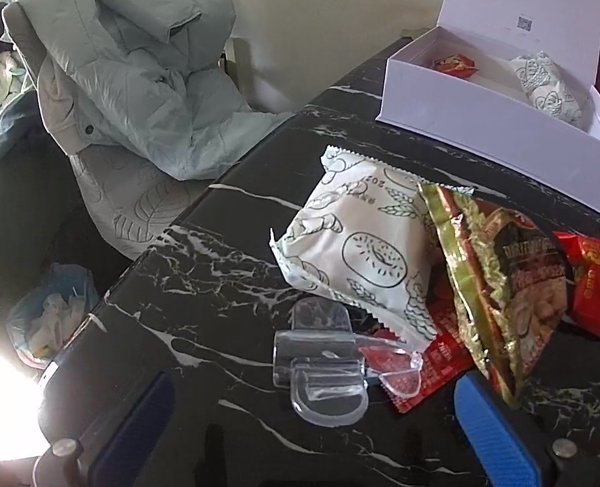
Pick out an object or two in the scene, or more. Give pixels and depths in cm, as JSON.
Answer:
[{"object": "white doughnut-print packet", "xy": [356, 245], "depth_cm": 14.6}, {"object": "red packet", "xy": [596, 286], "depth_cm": 14.8}, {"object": "gold cereal packet", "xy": [507, 292], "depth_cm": 11.7}, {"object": "open lilac box", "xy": [495, 121], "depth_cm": 23.5}, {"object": "chair", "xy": [130, 201], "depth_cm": 61.6}]

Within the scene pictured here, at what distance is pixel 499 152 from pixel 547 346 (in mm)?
167

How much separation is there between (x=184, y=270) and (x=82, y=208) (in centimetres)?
81.1

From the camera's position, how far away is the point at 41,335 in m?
0.668

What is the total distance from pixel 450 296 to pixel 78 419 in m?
0.193

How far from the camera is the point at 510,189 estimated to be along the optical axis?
0.235m

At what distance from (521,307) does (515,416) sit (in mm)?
63

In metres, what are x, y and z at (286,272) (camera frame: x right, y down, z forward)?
(-0.006, 0.013, 0.162)

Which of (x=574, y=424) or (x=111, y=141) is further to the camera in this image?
(x=111, y=141)

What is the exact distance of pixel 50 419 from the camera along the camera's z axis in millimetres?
129

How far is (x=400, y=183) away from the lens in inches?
6.26

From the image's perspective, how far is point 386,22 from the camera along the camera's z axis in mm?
616

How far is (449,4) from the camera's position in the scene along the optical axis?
36.7 centimetres

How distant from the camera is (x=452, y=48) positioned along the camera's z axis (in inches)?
15.30

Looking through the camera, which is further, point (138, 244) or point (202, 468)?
point (138, 244)

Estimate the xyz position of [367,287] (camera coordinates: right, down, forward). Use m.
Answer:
(0.028, 0.018, 0.145)

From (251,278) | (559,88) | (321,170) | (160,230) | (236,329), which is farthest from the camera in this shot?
(160,230)

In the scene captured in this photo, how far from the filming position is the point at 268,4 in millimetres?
701
